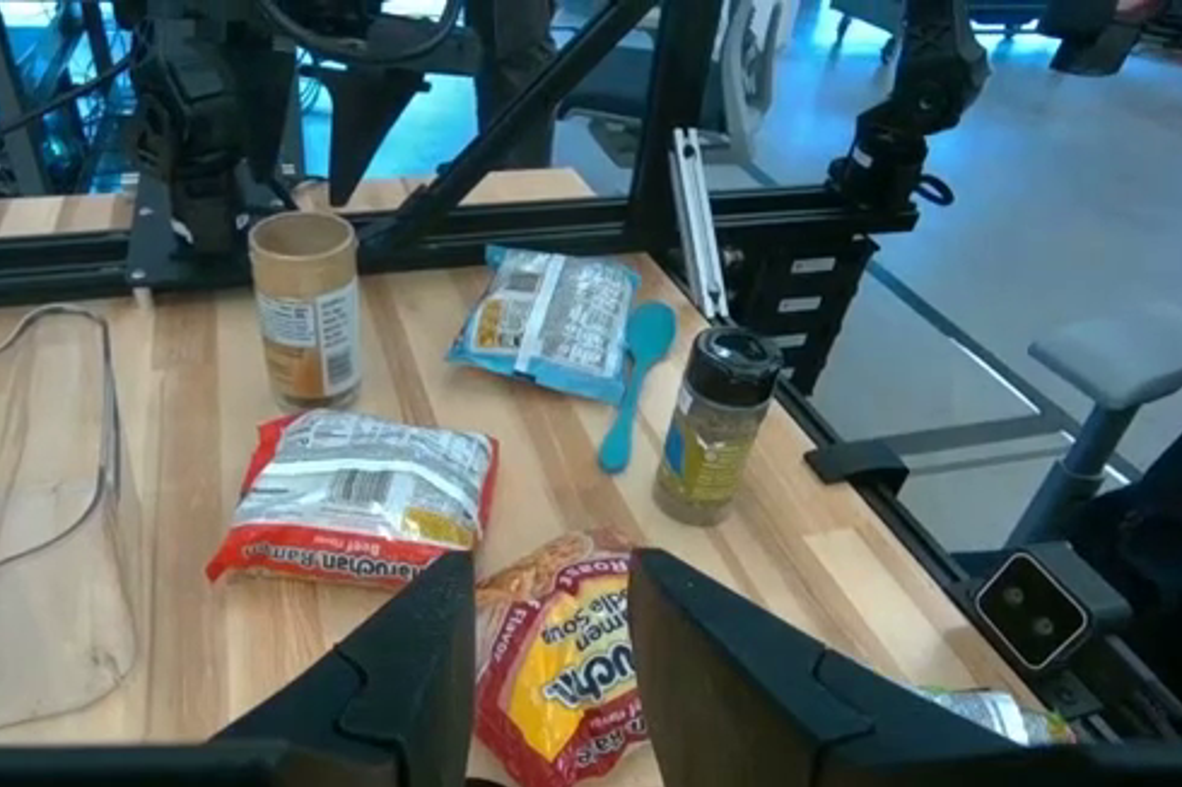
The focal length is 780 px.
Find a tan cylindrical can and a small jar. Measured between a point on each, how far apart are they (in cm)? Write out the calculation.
Tan cylindrical can: at (302, 240), depth: about 45.3 cm
Small jar: at (736, 358), depth: about 37.9 cm
Offset across the image: about 24.1 cm
Depth offset = 45.3 - 37.9 = 7.4 cm
Total distance = sqrt(offset across the image^2 + depth offset^2) = sqrt(24.1^2 + 7.4^2) = 25.2 cm
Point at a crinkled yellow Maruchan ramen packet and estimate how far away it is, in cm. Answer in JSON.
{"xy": [560, 708], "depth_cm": 29.7}
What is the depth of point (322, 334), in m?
0.452
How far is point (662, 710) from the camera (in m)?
0.092
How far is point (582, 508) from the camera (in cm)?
44.5
